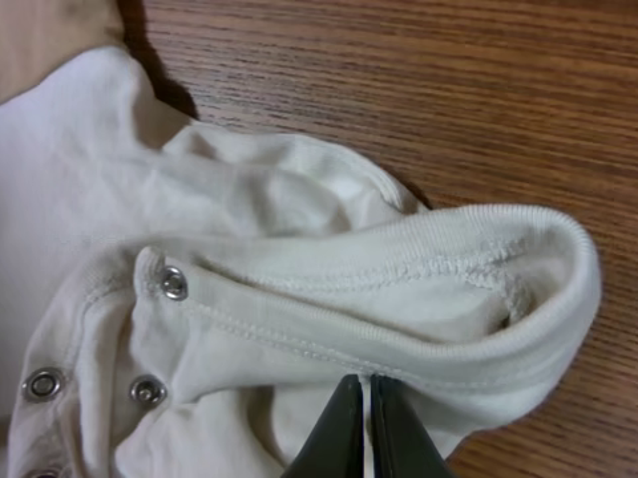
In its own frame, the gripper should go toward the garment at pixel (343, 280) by 8 millimetres left and 15 millimetres up.
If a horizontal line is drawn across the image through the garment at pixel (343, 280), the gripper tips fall below it.
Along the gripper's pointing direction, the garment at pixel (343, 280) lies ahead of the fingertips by 25 millimetres.
